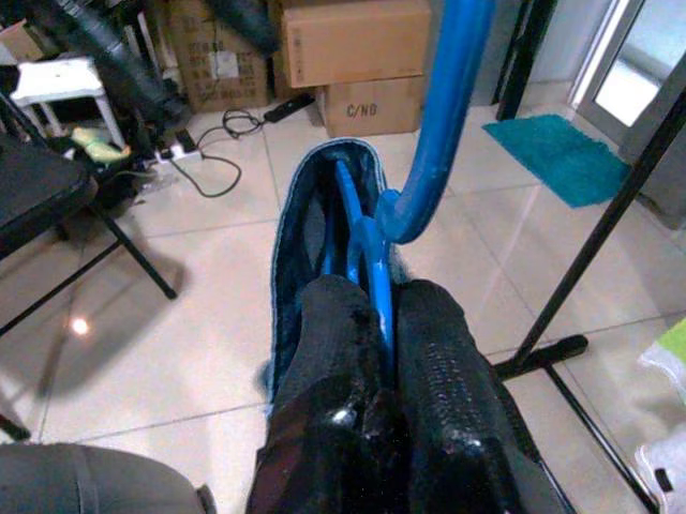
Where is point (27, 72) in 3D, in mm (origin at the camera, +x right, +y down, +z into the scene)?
(-1020, -577, 1403)

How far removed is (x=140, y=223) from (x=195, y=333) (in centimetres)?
45.6

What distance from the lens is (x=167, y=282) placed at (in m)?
1.08

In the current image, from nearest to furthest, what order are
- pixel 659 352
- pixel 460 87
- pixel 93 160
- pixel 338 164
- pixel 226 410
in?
pixel 460 87 < pixel 338 164 < pixel 659 352 < pixel 226 410 < pixel 93 160

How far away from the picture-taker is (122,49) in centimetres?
18.1

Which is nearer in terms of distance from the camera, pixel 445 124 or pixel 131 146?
pixel 445 124

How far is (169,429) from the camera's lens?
2.791 ft

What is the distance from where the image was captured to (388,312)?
8.1 centimetres

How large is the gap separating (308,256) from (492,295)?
1024 mm

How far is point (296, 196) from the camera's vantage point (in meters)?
0.15

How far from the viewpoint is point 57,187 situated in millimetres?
821

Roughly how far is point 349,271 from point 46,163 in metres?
0.98

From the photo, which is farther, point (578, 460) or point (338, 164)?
point (578, 460)

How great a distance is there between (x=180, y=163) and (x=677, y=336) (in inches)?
55.22

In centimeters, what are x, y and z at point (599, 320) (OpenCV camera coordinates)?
(63.2, 17.3, 105.4)

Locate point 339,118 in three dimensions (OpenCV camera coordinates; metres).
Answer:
(-0.011, -0.481, 1.572)

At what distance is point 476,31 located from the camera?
0.186 ft

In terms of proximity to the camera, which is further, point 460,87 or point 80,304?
point 80,304

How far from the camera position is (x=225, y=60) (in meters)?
1.59

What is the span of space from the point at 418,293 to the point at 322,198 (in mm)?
83

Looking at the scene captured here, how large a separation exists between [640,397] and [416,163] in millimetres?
1104

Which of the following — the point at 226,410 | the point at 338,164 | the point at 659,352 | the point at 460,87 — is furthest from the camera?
the point at 226,410

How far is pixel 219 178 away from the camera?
1411 mm
